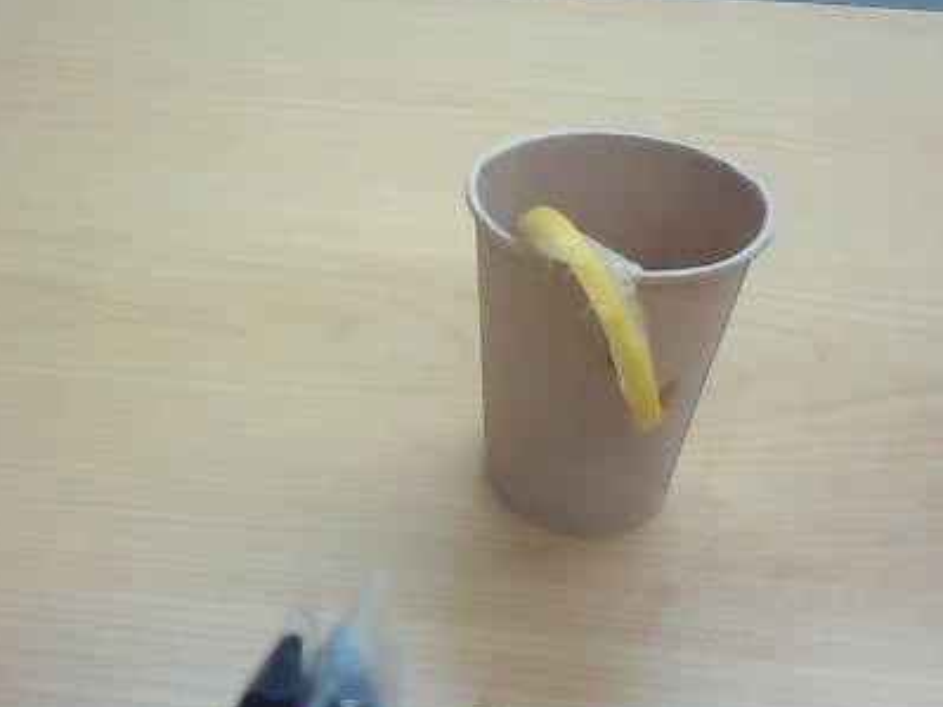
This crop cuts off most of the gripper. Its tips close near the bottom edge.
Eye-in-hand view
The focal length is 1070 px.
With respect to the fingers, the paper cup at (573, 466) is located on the right.
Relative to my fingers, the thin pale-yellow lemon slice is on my right.
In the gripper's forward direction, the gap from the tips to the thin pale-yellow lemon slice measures thirteen centimetres.
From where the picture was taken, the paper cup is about twenty-eight centimetres away.
